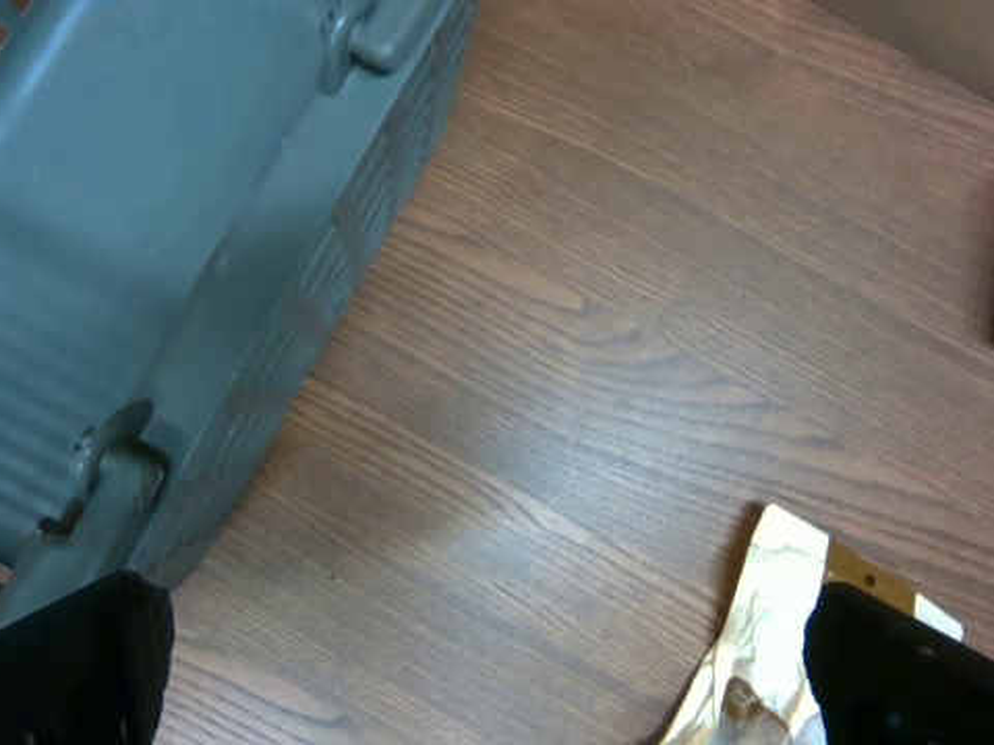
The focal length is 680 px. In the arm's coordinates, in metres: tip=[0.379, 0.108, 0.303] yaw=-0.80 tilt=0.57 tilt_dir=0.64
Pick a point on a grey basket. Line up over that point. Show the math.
Grey basket: at (119, 168)
Going straight down, the gripper lands at: (439, 485)
Error right in the picture ≈ -0.195 m
Error up in the picture ≈ 0.187 m
Picture right, in the arm's axes = (cos(yaw), sin(yaw)) = (cos(-0.80), sin(-0.80)) = (0.697, -0.717)
Picture up, in the arm's axes = (-sin(yaw), cos(yaw)) = (0.717, 0.697)
Move = error right × picture right + error up × picture up = -0.195 × (0.697, -0.717) + 0.187 × (0.717, 0.697) = (-0.002, 0.270) m
Goal = tip + move = (0.379, 0.108) + (-0.002, 0.270) = (0.377, 0.378) m
Distance to move = √((-0.002)² + 0.270²) = 0.270 m
Already lined up (within 0.02 m)? 0.270 ≥ 0.02, so no
